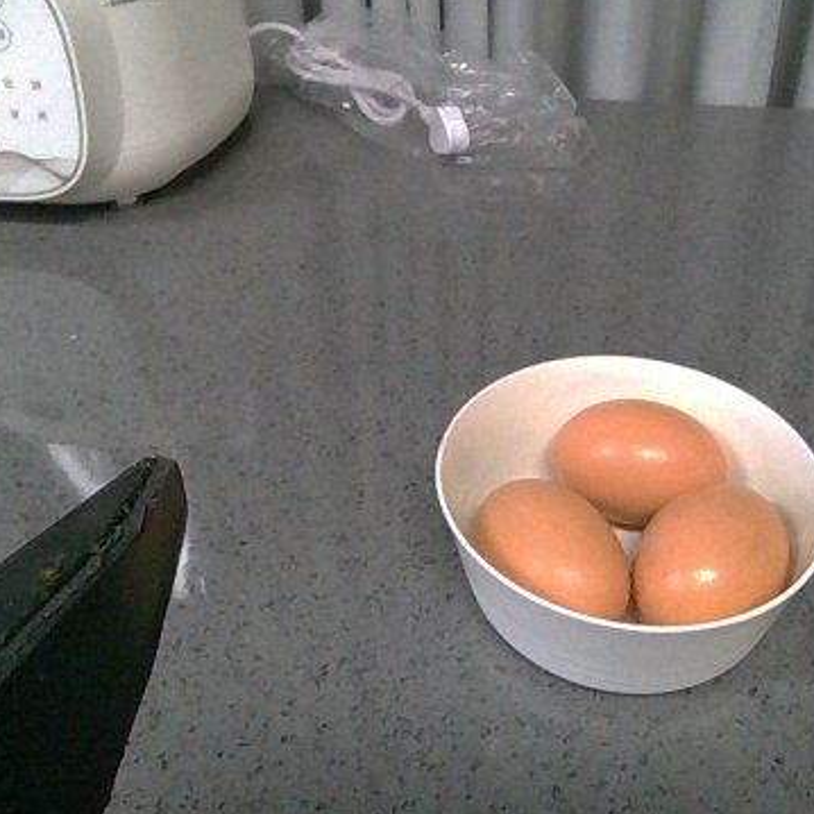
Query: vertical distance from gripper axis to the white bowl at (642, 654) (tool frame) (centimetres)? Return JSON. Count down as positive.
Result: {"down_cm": 13.1}
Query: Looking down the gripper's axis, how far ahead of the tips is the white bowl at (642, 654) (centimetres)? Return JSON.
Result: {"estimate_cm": 8.1}
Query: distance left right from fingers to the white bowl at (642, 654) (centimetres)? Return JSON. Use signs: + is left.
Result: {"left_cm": -3.9}
